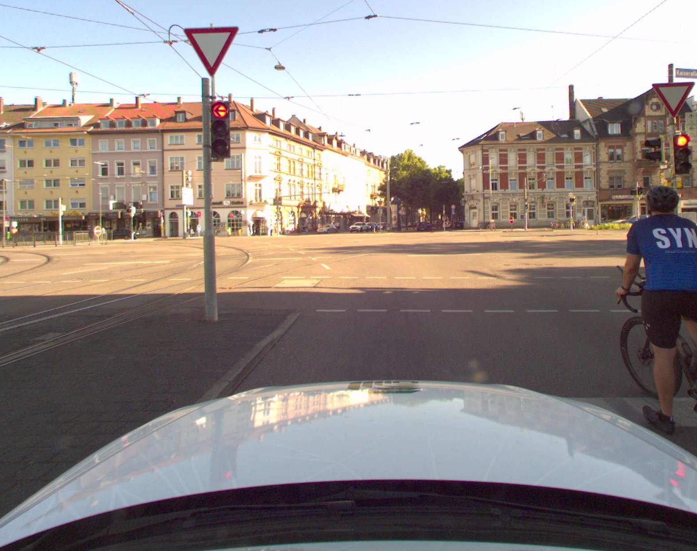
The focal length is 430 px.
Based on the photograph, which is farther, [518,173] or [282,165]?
[282,165]

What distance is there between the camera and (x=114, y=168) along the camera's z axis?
59.5 m

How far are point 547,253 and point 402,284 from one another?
9371 millimetres

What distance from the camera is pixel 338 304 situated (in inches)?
303

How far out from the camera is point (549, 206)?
2174 inches

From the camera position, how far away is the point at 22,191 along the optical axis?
60.7 meters

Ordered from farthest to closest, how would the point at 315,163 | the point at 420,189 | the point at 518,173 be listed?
the point at 315,163
the point at 420,189
the point at 518,173

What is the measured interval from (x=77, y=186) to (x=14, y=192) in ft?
27.7

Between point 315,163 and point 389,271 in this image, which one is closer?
point 389,271

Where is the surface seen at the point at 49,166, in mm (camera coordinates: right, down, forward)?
(-40252, -14736, 60096)

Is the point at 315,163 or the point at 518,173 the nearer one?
the point at 518,173

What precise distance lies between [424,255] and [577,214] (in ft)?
156

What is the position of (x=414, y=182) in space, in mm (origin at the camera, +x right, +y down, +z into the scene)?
(10690, -14518, 66696)

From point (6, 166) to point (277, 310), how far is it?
71402 millimetres

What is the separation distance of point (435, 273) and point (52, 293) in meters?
8.71

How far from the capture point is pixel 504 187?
55076mm

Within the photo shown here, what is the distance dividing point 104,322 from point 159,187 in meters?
58.2

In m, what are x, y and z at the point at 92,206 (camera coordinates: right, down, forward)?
(-34.24, -9.48, 60.21)

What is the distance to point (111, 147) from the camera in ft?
194

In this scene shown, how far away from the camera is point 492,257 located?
1527cm

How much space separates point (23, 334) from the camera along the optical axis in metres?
6.07

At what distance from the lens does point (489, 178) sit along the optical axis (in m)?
55.1

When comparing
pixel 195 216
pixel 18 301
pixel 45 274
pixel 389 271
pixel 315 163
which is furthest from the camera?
pixel 315 163
